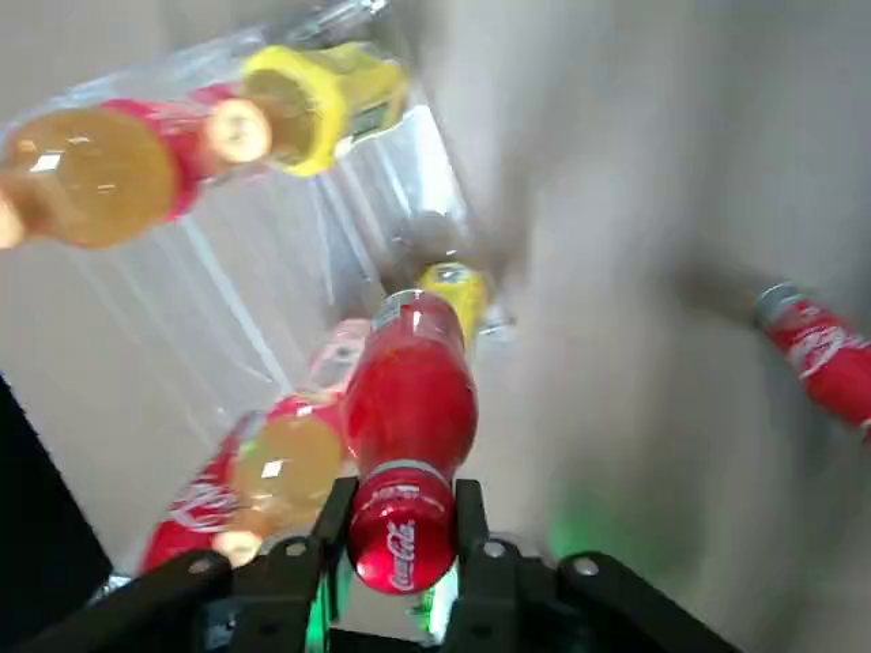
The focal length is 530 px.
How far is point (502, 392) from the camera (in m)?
0.562
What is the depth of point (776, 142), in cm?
39.8
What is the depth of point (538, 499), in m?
0.630
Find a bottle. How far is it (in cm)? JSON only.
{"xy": [410, 400], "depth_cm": 17.9}
